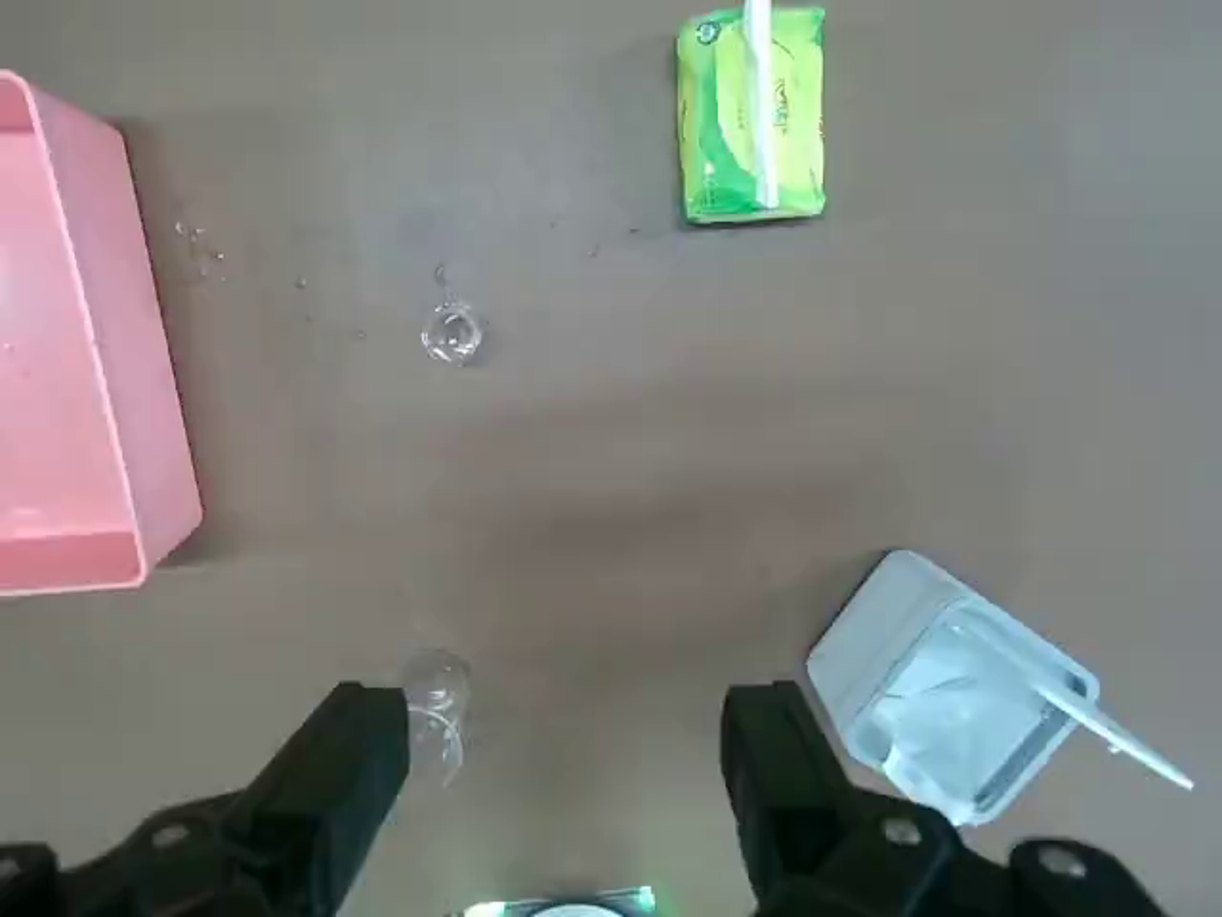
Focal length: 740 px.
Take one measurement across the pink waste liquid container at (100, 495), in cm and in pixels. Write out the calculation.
Actual span ≈ 31.5 cm
Edge pixels: (101, 123), (101, 587)
Span in the image = 587 − 123 = 464 px
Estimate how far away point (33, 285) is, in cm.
54.3
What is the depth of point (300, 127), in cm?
52.8
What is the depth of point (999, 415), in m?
0.606
